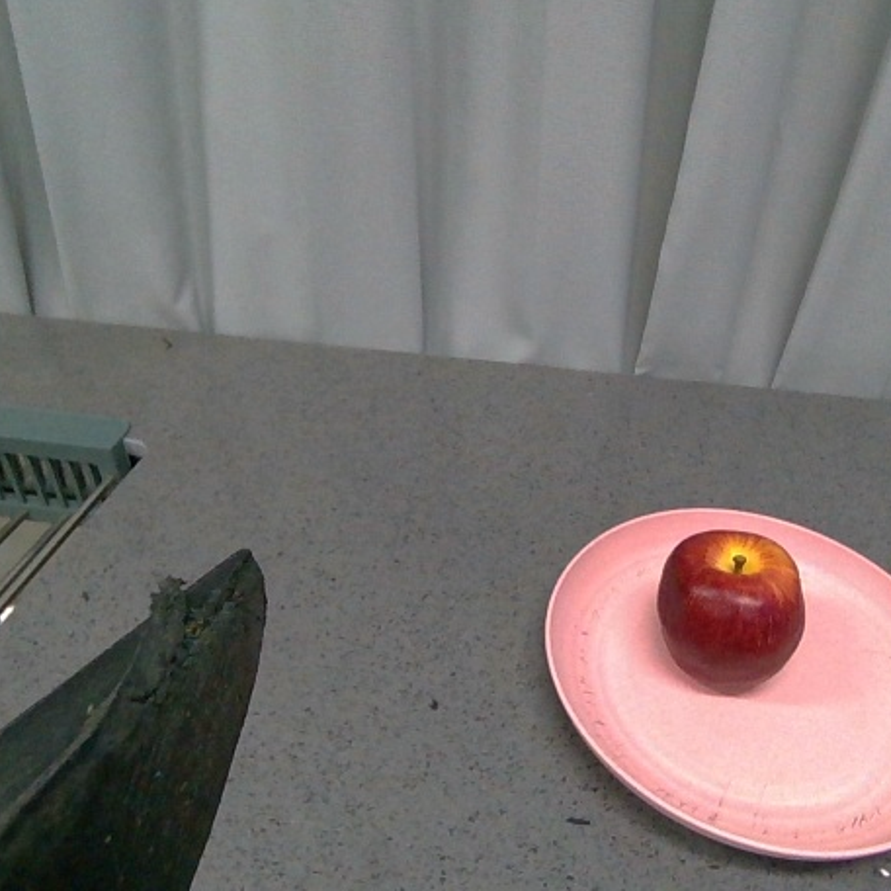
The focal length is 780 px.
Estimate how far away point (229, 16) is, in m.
0.615
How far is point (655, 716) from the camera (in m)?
0.411
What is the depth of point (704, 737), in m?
0.401
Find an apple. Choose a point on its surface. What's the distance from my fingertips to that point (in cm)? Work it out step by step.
Where the fingertips would meet: pixel (588, 575), depth ≈ 10.2 cm
Apple: pixel (729, 589), depth ≈ 39.4 cm
Ahead = object depth - fingertip depth = 39.4 - 10.2 = 29.2 cm
Right of the fingertips ≈ 10.1 cm
Down from the fingertips ≈ 6.0 cm
Total distance = sqrt(ahead^2 + right^2 + down^2) = sqrt(29.2^2 + 10.1^2 + 6.0^2) = 31.5 cm
